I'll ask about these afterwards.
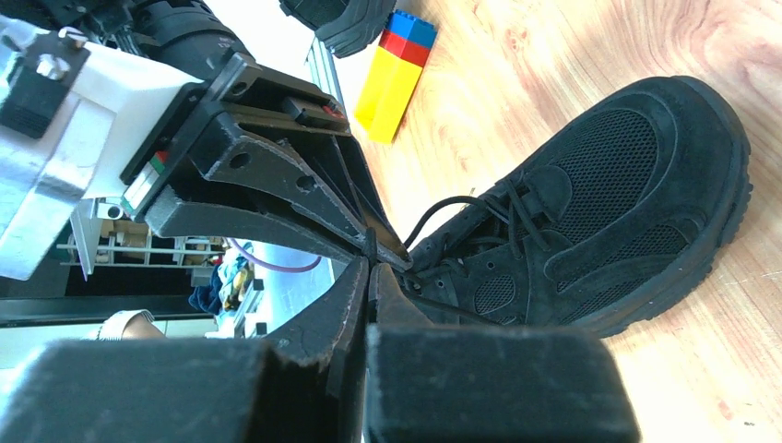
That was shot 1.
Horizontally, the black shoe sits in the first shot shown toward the right.
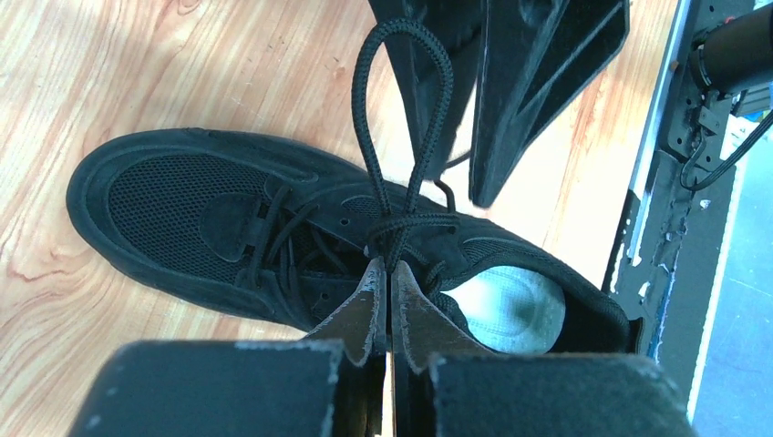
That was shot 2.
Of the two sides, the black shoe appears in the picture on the left.
